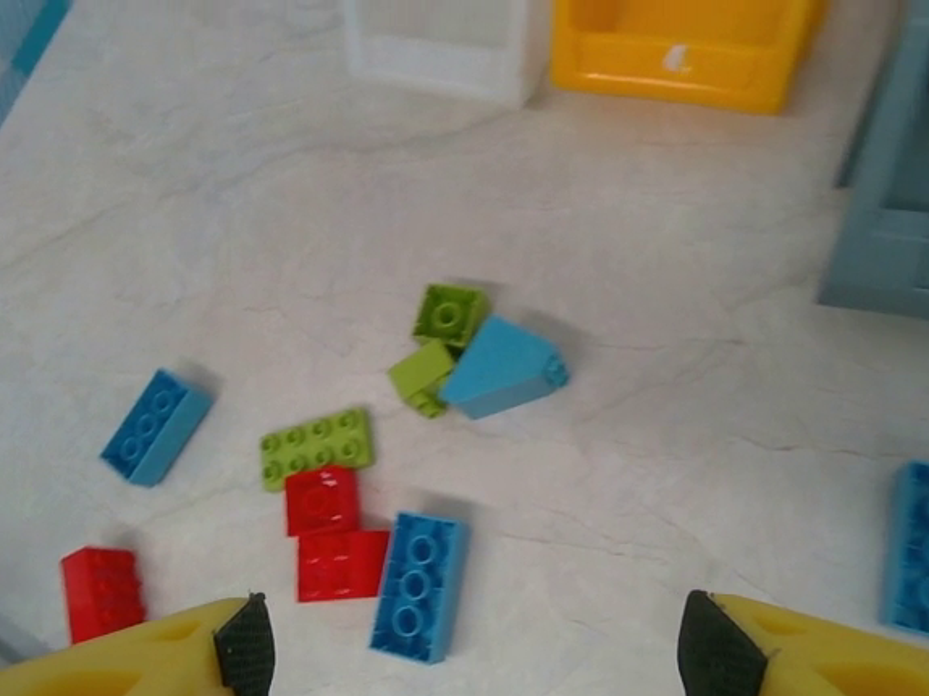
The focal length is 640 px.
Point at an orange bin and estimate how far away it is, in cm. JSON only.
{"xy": [706, 52], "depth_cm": 30.2}
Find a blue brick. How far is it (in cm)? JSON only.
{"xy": [424, 569], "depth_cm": 29.8}
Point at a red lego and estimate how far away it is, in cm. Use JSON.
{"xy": [100, 577], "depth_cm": 34.1}
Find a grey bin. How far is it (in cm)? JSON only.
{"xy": [912, 251], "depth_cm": 23.3}
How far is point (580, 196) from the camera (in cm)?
35.0
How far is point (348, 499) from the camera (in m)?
0.32
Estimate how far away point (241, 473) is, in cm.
36.3
